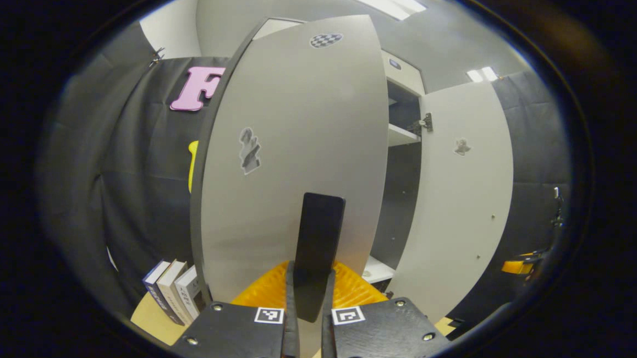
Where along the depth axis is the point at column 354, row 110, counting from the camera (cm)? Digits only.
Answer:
14.7
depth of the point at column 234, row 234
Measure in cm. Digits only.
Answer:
13.9
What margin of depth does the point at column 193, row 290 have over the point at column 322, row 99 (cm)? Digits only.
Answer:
15.7
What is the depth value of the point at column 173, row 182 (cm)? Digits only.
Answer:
57.2
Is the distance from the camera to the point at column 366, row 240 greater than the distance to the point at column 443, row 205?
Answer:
no
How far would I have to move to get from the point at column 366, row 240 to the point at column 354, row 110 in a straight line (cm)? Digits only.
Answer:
13.1
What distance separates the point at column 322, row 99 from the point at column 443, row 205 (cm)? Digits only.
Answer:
39.8
